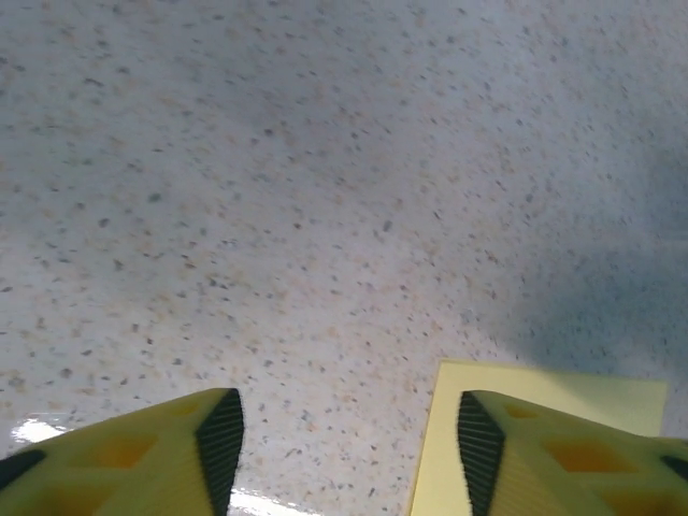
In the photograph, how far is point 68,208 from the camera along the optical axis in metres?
0.14

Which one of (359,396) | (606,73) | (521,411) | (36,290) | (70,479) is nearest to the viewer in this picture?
(70,479)

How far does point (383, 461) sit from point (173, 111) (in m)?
0.17

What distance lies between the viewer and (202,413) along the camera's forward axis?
0.08 m

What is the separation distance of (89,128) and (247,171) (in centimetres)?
5.4

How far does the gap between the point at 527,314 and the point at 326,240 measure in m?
0.12

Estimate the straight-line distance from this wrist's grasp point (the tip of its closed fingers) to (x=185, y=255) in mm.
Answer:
94

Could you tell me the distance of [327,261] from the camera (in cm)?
17.7

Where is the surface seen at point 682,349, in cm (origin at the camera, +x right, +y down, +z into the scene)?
(23.0, 6.3, 28.2)

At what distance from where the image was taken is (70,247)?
14.1 cm

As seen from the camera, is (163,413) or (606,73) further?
(606,73)

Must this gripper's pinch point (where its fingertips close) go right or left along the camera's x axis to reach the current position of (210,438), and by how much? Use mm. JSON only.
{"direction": "left", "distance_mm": 27}

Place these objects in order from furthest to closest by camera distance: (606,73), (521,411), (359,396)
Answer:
(606,73) > (359,396) > (521,411)

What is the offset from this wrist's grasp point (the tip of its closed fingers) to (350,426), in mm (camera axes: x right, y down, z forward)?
(2, 42, 95)

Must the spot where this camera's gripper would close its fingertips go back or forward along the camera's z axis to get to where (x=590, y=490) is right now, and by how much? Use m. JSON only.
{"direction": "back", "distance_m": 0.038}

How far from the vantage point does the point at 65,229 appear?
14.0 centimetres

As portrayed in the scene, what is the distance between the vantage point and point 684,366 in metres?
0.28

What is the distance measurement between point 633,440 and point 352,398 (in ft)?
0.43

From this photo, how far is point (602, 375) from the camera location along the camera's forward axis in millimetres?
252

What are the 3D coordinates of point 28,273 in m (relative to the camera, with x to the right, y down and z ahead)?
(-0.105, 0.005, 0.137)

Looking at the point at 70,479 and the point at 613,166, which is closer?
the point at 70,479

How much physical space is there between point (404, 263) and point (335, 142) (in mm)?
62

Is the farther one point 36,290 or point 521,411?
point 36,290

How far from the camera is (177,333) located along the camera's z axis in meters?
0.16

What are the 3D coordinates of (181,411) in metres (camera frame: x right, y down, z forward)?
(-0.030, 0.029, 0.078)

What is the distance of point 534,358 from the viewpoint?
0.23 m
